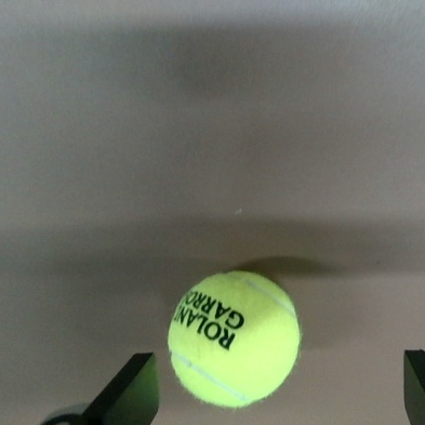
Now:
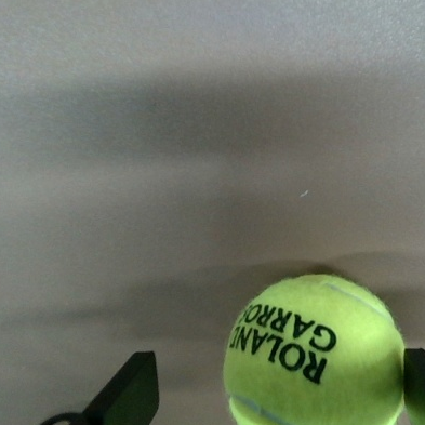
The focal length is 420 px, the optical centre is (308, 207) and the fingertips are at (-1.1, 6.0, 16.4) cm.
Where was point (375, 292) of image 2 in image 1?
[284, 287]
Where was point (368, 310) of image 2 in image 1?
[271, 302]
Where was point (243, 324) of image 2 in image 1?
[184, 305]
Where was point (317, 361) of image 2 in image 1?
[229, 335]
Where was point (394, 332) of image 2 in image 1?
[291, 320]
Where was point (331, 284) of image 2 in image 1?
[249, 281]
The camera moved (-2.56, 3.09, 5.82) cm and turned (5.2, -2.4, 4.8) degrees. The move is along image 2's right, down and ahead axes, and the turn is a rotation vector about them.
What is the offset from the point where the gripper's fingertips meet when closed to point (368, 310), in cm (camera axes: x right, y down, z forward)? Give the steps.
Same point in image 1: (271, 302)
Lens distortion: small
Corrected for the turn = (271, 302) rotated by (-5.2, 2.4, -4.8) degrees = (298, 345)
Shift in x = 298 - 368 = -70 px
Pixels from centre = 298 - 308 = -10 px
Depth = (focal length * move right - pixels from centre * move ahead) / shift = (420 * (-2.56) - (-10) * 5.82) / (-70) = (-1075.2 - (-58.2)) / (-70) = -1017 / (-70) = 14.5 cm
Right of the camera = (x - centre x) * depth / focal length = (368 - 308) * 14.5 / 420 = 2.1 cm
Down from the camera = (y - centre y) * depth / focal length = (310 - 207) * 14.5 / 420 = 3.6 cm
Offset = (right, down, depth) - fingertips = (2.1, 3.6, 14.5) - (-1.1, 6.0, 16.4) = (3.2, -2.4, -1.9) cm
Between the fingers? no
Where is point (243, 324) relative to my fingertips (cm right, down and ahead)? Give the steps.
Same point in image 1: (184, 305)
Lens distortion: small
Corrected for the turn = (184, 305) rotated by (-5.2, 2.4, -4.8) degrees = (210, 354)
Shift in x = 210 - 243 = -33 px
Pixels from centre = 210 - 308 = -98 px
Depth = (focal length * move right - pixels from centre * move ahead) / shift = (420 * (-2.56) - (-98) * 5.82) / (-33) = (-1075.2 - (-570.36)) / (-33) = -504.84 / (-33) = 15.3 cm
Right of the camera = (x - centre x) * depth / focal length = (243 - 308) * 15.3 / 420 = -2.4 cm
Down from the camera = (y - centre y) * depth / focal length = (324 - 207) * 15.3 / 420 = 4.3 cm
Offset = (right, down, depth) - fingertips = (-2.4, 4.3, 15.3) - (-1.1, 6.0, 16.4) = (-1.3, -1.7, -1.1) cm
Between the fingers? maybe
